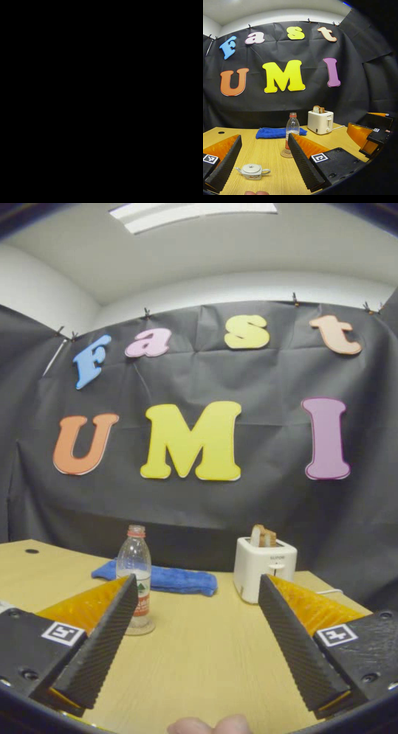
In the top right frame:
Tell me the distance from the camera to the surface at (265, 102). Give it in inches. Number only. 27.3
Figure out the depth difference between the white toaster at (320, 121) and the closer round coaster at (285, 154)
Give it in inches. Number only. 8.7
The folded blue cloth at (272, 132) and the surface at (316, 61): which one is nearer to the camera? folded blue cloth at (272, 132)
